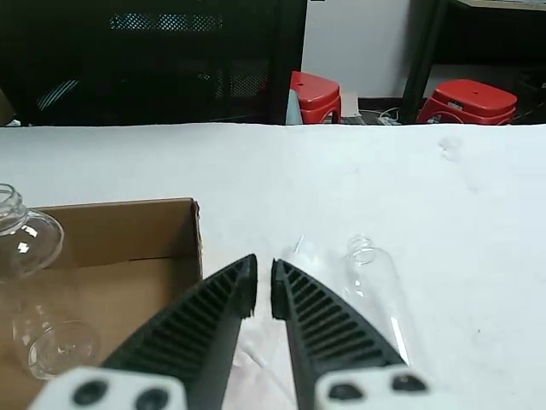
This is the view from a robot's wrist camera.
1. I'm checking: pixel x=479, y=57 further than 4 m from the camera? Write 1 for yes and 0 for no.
0
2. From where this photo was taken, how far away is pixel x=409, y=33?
About 2.04 m
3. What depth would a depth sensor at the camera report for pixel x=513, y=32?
About 1.90 m
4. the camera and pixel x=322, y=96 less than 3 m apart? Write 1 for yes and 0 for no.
1
